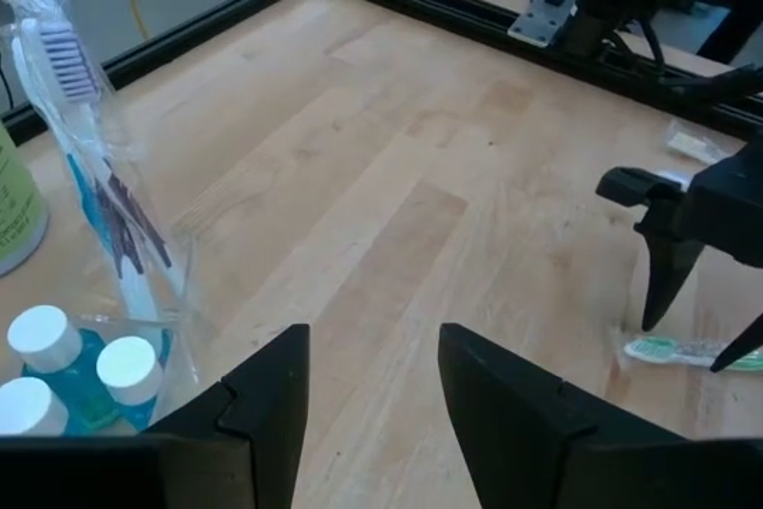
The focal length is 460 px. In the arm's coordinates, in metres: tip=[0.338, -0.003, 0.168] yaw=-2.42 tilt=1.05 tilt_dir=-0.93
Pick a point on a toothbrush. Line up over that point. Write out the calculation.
Toothbrush: pixel (657, 351)
Going straight down, the gripper lands at: (304, 502)
Offset right in the image ≈ 0.240 m
Offset up in the image ≈ 0.096 m
Image right, in the arm's axes = (cos(yaw), sin(yaw)) = (cos(-2.42), sin(-2.42)) = (-0.751, -0.661)
Image up, in the arm's axes = (-sin(yaw), cos(yaw)) = (0.661, -0.751)
Move = offset right × image right + offset up × image up = 0.240 × (-0.751, -0.661) + 0.096 × (0.661, -0.751) = (-0.117, -0.231) m
New position = tip + move = (0.338, -0.003) + (-0.117, -0.231) = (0.221, -0.234) m
Length of the move = √((-0.117)² + (-0.231)²) = 0.259 m
Lined up before moving (within 0.02 m)? 0.259 ≥ 0.02, so no
